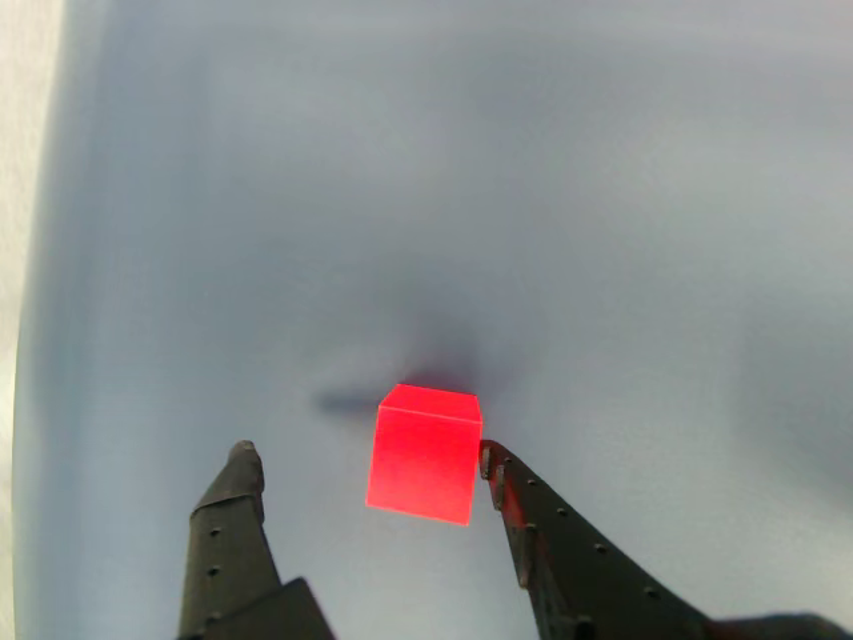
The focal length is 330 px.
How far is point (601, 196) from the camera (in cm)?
14.1
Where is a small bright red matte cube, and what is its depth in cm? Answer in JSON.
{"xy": [428, 427], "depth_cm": 11.5}
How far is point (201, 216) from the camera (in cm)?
15.9
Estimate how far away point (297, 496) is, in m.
0.174
